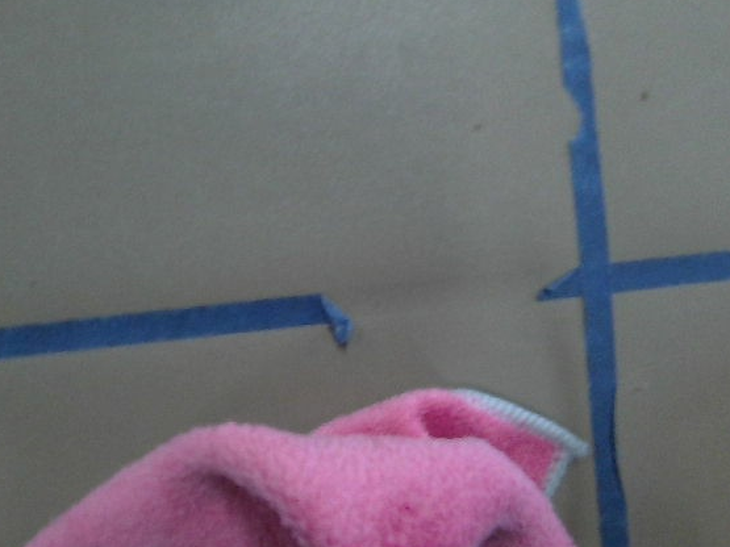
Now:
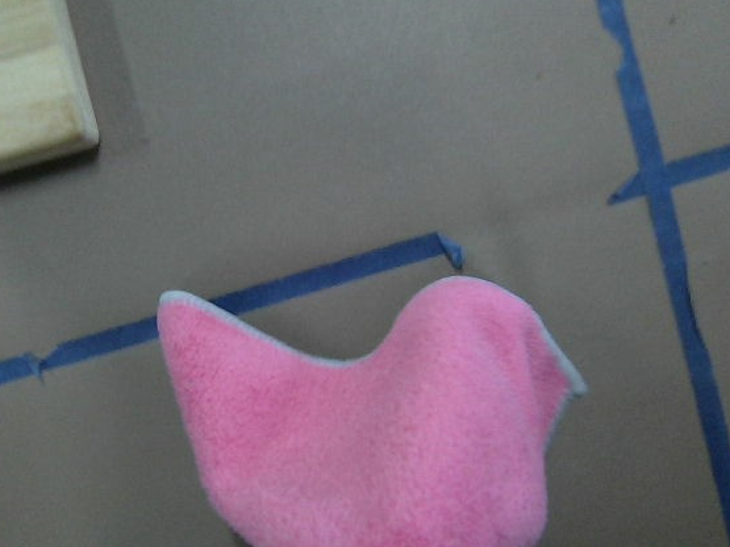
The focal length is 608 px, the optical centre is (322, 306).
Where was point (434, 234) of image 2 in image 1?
[317, 297]
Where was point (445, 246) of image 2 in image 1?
[328, 314]
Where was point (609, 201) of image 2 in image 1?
[538, 296]
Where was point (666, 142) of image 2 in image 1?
[615, 238]
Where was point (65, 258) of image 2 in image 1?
out of view
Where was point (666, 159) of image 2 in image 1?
[612, 258]
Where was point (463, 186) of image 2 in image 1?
[364, 243]
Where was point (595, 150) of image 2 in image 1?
[530, 230]
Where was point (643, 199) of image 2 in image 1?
[579, 300]
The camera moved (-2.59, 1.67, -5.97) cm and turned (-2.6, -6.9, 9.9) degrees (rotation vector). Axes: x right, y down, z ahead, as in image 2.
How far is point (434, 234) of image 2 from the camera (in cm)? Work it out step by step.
Match in image 1: (317, 297)
Lens distortion: small
Corrected for the turn = (317, 297) rotated by (2.6, 6.9, -9.9) degrees = (386, 264)
Disparity in x = 386 - 434 = -48 px
Pixels from centre = 386 - 322 = 64 px
Depth = (focal length * move right - pixels from centre * move ahead) / disparity = (608 * (-2.59) - 64 * (-5.97)) / (-48) = (-1574.72 - (-382.08)) / (-48) = -1192.64 / (-48) = 24.8 cm
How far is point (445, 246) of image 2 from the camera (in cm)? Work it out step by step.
Match in image 1: (328, 314)
Lens distortion: small
Corrected for the turn = (328, 314) rotated by (2.6, 6.9, -9.9) degrees = (400, 279)
Disparity in x = 400 - 445 = -45 px
Pixels from centre = 400 - 322 = 78 px
Depth = (focal length * move right - pixels from centre * move ahead) / disparity = (608 * (-2.59) - 78 * (-5.97)) / (-45) = (-1574.72 - (-465.66)) / (-45) = -1109.06 / (-45) = 24.6 cm
